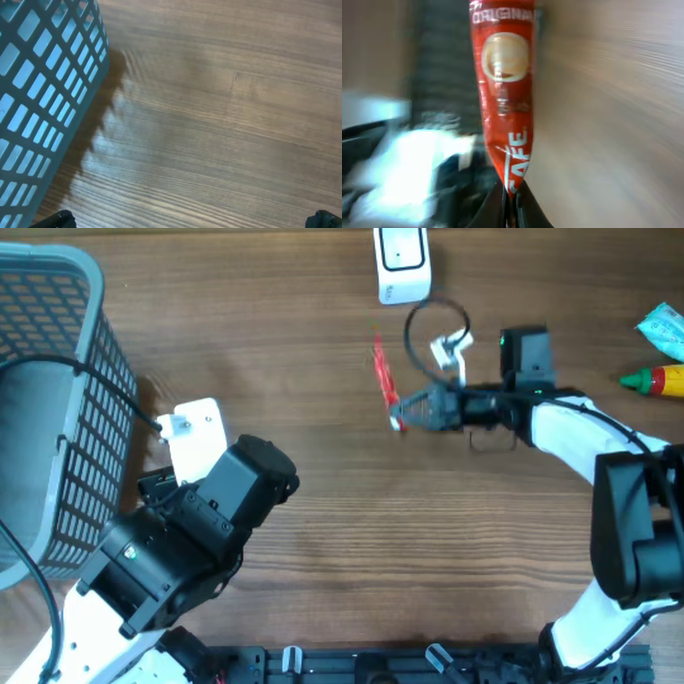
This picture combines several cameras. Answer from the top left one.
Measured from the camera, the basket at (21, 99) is 9.1 inches away.
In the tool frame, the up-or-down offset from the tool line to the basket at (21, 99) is 0.1 inches up.
